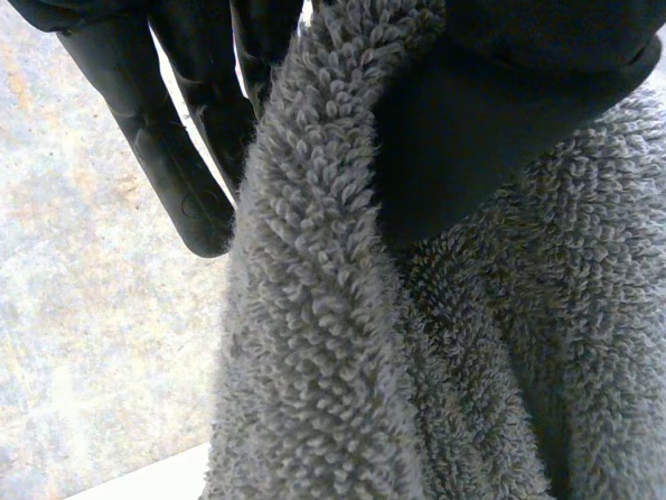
The real-world distance between the spot at pixel <47, 343> and the spot at pixel <204, 325> is approximately 222 mm.
In camera coordinates, the spot at pixel <31, 139> has a depth of 629 mm.
The distance from the camera to the spot at pixel <47, 343> is 633 mm.
The scene depth at the spot at pixel <188, 260> is 674 mm.
